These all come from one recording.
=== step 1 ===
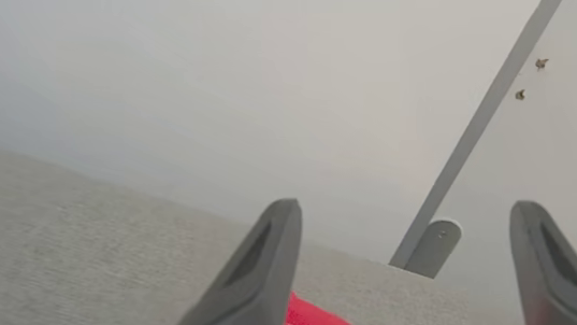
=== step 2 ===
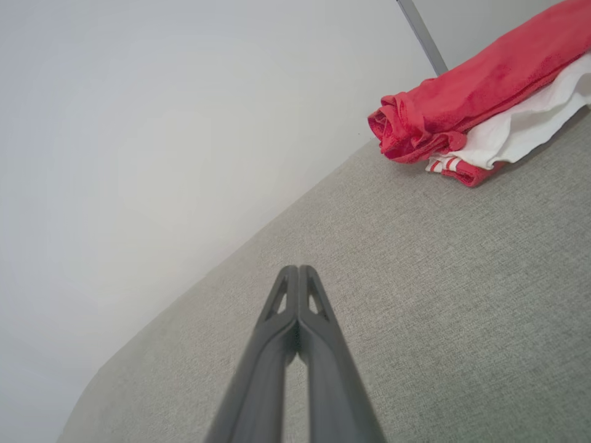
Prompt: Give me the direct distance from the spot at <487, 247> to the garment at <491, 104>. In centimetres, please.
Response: Straight line: 13 cm.

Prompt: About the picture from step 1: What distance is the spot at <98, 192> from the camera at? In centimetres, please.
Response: 38 cm.

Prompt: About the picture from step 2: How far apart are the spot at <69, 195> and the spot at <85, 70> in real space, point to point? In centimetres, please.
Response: I get 24 cm.

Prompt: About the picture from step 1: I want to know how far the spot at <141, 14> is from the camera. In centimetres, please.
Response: Estimated at 47 cm.

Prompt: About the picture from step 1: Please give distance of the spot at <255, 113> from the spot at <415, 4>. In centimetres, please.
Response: Just about 18 cm.

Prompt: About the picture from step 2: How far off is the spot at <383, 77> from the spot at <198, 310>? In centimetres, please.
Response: It comes to 51 cm.

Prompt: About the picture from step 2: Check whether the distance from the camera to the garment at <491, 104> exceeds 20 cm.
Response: yes

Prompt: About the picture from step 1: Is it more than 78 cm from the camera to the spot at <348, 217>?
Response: no

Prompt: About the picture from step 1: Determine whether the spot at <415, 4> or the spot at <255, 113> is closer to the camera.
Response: The spot at <415, 4>, by the look of it.

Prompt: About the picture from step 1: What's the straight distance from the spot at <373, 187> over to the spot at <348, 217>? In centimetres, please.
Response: Roughly 5 cm in a straight line.

